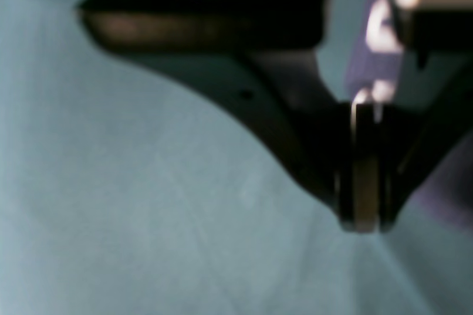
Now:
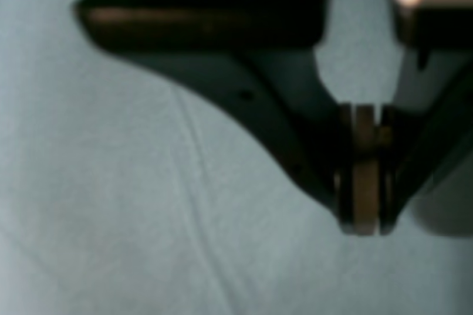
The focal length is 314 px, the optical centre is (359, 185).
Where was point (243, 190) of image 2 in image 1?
[225, 262]
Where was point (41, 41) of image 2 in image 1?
[57, 131]
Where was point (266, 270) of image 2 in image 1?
[242, 309]
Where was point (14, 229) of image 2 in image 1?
[59, 263]
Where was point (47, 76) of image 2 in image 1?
[69, 160]
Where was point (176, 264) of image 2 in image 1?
[185, 300]
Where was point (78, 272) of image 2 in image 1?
[116, 297]
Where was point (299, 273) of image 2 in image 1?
[262, 313]
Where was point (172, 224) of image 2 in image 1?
[179, 276]
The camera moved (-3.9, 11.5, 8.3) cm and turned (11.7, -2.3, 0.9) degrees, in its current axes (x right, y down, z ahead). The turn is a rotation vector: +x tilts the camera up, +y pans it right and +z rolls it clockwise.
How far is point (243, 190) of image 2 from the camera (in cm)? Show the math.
Match in image 1: (225, 262)
Lens distortion: small
Without the rotation = (225, 262) rotated by (-11.7, 2.3, -0.9) degrees = (232, 335)
Shift in y = 335 - 190 = 145 px
Pixels from centre = 335 - 185 = 150 px
Depth = (focal length · move down - pixels from centre · move ahead) / shift = (314 · 11.5 - 150 · 8.3) / 145 = (3611 - 1245) / 145 = 2366 / 145 = 16.3 cm
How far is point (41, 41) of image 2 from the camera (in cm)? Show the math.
Match in image 1: (57, 131)
Lens distortion: small
Without the rotation = (57, 131) rotated by (-11.7, 2.3, -0.9) degrees = (83, 201)
Shift in y = 201 - 41 = 160 px
Pixels from centre = 201 - 185 = 16 px
Depth = (focal length · move down - pixels from centre · move ahead) / shift = (314 · 11.5 - 16 · 8.3) / 160 = (3611 - 132.8) / 160 = 3478.2 / 160 = 21.7 cm
